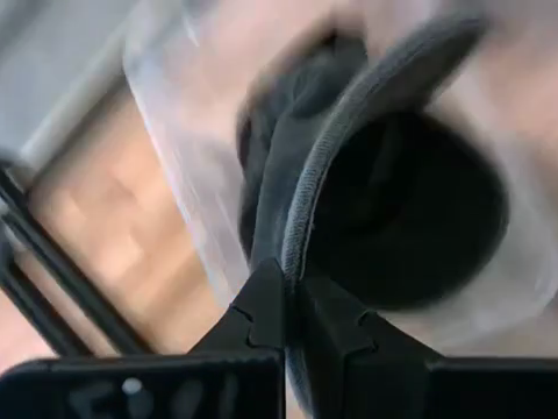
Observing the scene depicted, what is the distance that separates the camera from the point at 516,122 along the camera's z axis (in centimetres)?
37.4

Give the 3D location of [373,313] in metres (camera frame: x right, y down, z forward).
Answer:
(0.019, 0.021, 0.075)

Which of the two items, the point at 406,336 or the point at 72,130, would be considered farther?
the point at 72,130

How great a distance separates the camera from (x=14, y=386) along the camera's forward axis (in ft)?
0.111

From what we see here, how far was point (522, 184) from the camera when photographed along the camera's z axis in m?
0.370

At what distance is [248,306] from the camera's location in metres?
0.076

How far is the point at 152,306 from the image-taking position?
0.411 m

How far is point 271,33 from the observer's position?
411 millimetres

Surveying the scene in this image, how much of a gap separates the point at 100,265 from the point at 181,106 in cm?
20.6

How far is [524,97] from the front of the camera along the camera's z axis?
374 millimetres

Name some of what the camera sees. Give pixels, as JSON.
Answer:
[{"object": "dark grey cap", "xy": [372, 199]}]

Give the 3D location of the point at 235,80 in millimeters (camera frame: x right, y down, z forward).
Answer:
(-49, -142, 414)

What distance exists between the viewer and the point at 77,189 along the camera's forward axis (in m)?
0.433

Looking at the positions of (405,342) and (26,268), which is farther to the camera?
(26,268)

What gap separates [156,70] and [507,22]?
0.368 m

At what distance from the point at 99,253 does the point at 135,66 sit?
221 millimetres

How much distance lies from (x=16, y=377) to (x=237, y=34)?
1.434 feet
